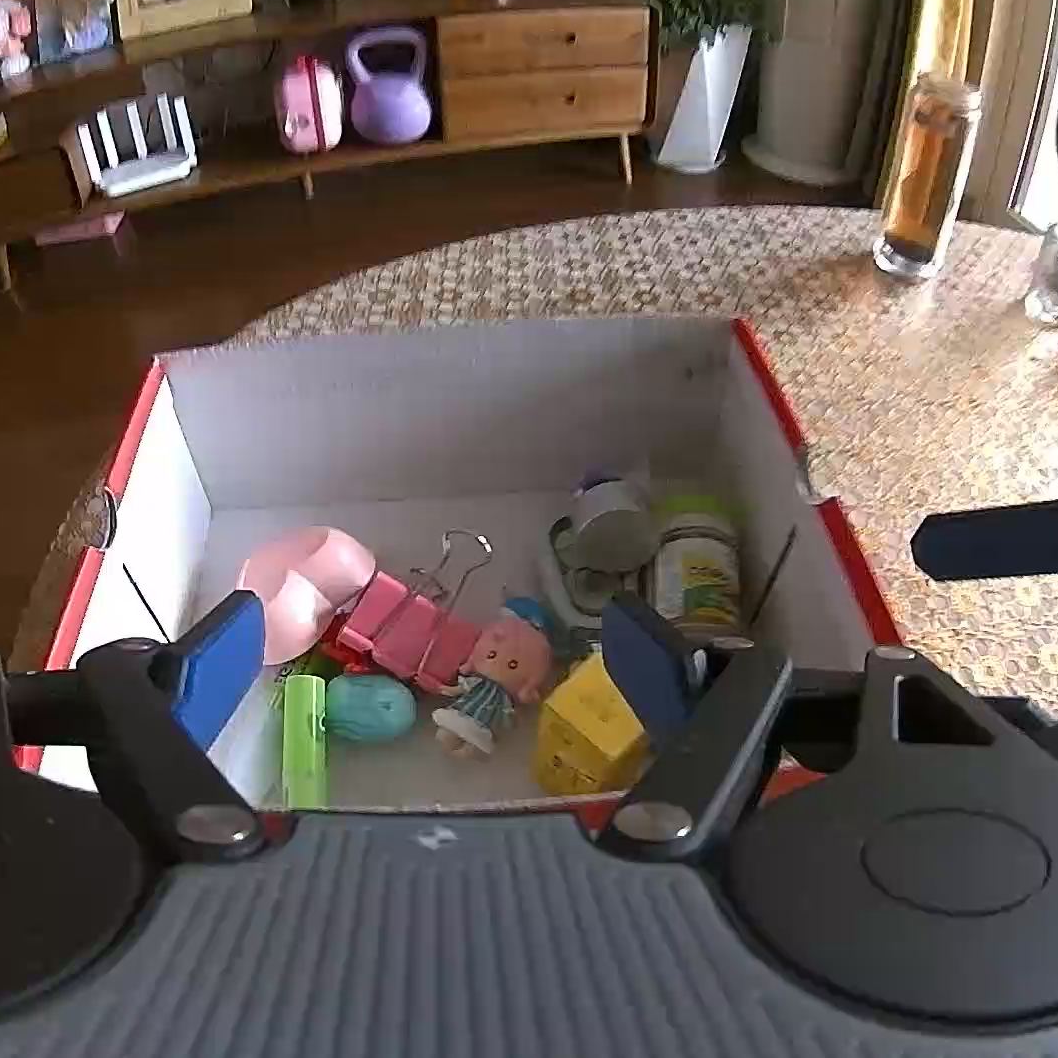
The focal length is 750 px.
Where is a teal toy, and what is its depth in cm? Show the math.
Position in the image: (367, 709)
Endpoints: (325, 707), (415, 707)
Size in the image = 415 − 325 = 90 px
Actual size ≈ 3.7 cm
Depth = focal length × actual size ÷ size in the image = 750 × 3.7 ÷ 90 = 30.8 cm
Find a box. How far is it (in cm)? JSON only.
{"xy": [394, 438], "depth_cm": 37.3}
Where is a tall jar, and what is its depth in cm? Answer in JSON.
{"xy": [943, 109], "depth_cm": 44.5}
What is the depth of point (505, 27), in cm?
144.5
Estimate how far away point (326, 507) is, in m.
0.40
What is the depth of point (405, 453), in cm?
37.8
